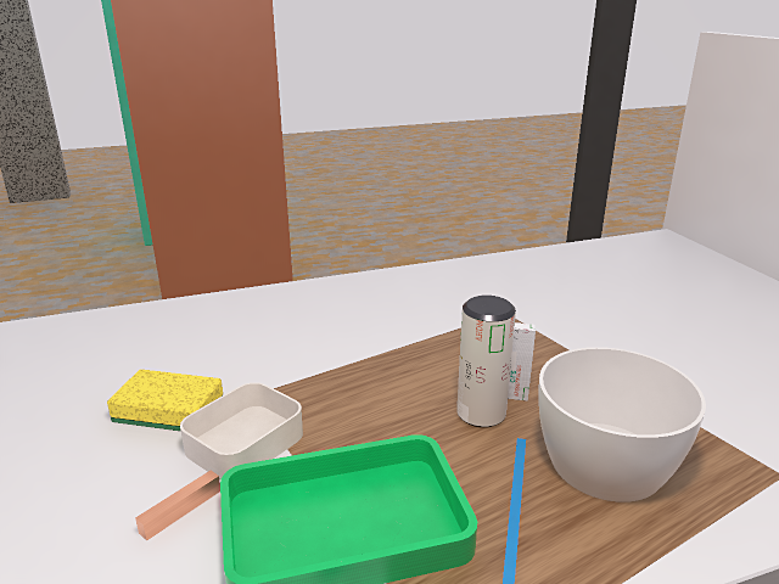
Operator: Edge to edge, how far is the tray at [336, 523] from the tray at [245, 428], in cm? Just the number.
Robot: 1.3
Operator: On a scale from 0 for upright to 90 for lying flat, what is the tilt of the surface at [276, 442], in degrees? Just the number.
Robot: 0
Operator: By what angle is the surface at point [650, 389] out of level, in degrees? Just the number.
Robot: 81
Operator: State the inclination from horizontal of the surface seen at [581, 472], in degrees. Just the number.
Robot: 73
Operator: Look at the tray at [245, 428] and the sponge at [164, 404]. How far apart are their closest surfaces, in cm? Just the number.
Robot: 0.6
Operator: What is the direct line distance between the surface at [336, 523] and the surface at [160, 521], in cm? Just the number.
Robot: 15.0
